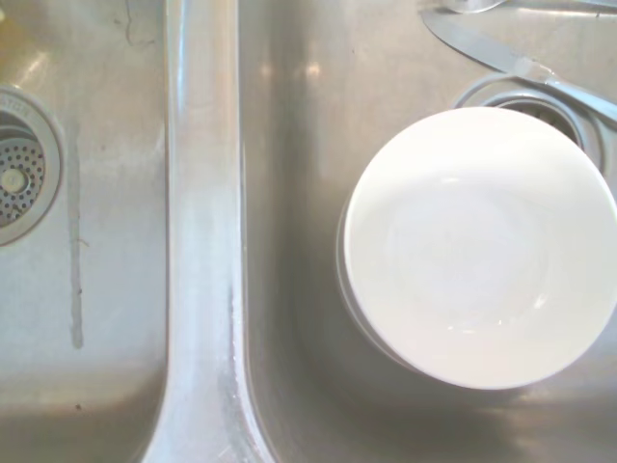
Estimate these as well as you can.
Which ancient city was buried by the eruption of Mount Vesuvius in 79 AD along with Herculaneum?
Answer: Pompeii
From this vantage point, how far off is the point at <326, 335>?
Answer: By my estimate, the point at <326, 335> is 39.8 centimetres from the camera.
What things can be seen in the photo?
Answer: Double metal sink, stacked white bowls, drains, metal utensils
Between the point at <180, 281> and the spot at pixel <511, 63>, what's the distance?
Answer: A straight line from the point at <180, 281> to the spot at pixel <511, 63> would be 29.8 centimetres long.
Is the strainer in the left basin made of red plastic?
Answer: No, the strainer in the left basin is grey metal.
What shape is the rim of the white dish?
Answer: Round
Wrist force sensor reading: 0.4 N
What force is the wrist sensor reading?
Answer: The wrist force sensor reads 0.4 N.
